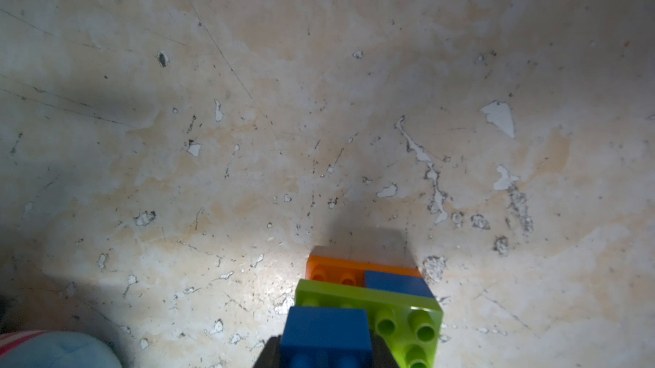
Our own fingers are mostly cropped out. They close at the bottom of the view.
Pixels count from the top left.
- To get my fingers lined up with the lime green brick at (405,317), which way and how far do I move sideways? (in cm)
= right by 3.6
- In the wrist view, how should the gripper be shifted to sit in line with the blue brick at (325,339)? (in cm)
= right by 0.2 and up by 1.4
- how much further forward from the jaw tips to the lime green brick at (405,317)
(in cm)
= 1.1
